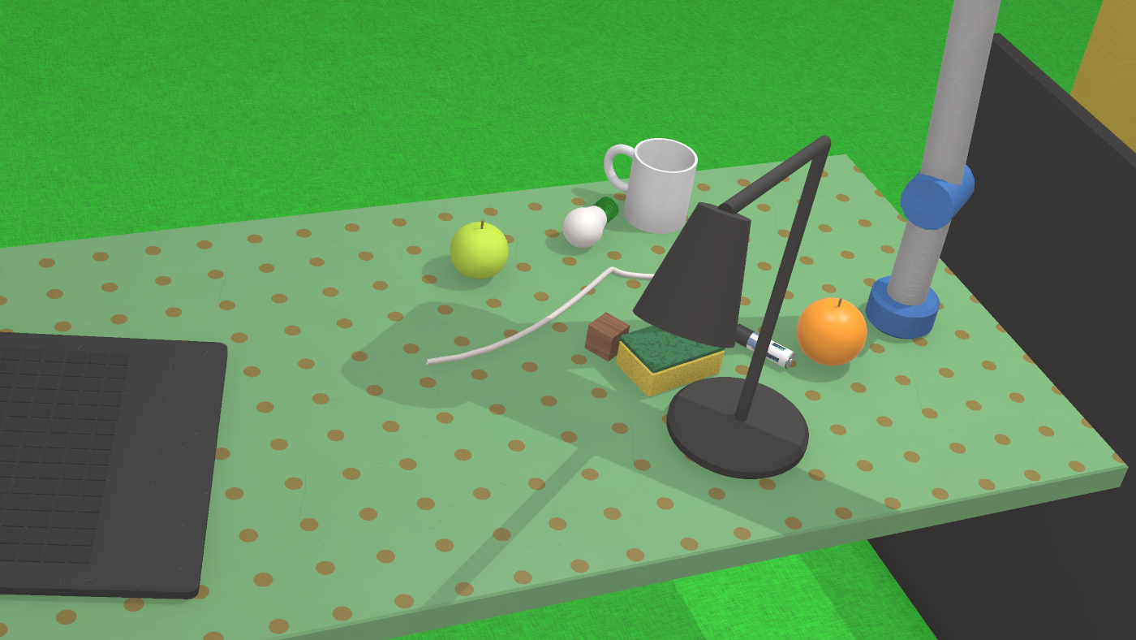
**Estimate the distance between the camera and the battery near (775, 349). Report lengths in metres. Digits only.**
1.67

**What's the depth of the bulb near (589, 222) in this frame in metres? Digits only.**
1.77

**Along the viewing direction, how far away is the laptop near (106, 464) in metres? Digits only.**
1.43

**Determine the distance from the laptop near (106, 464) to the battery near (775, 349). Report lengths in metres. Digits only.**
0.65

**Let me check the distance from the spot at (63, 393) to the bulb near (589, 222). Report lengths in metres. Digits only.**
0.57

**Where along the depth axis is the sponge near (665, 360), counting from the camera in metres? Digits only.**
1.61

